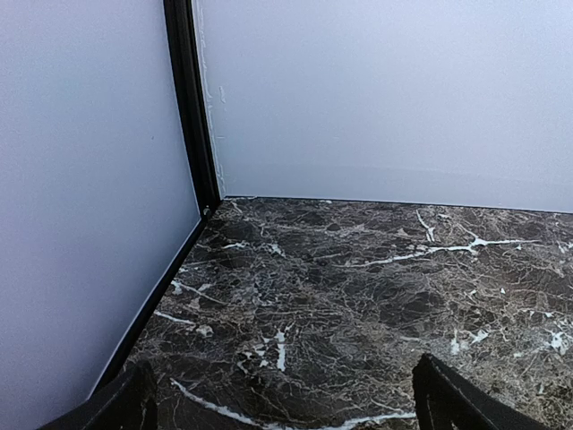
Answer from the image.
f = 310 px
In camera coordinates, the spot at pixel x=184, y=356 has a depth of 23.3 centimetres.
As the crow flies, the spot at pixel x=308, y=253 to the spot at pixel x=369, y=14 is 30.6 centimetres.
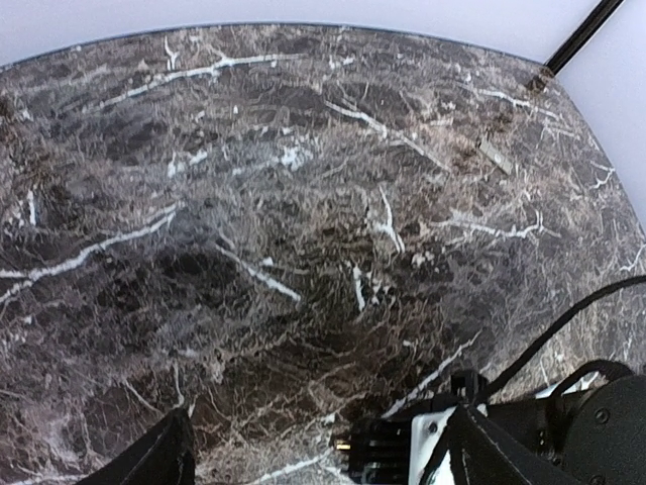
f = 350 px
In camera coordinates, the spot at pixel x=123, y=441 has a depth of 20.7 centimetres.
As the crow flies, the spot at pixel x=411, y=269 to the spot at pixel x=270, y=423 is 18.8 centimetres.
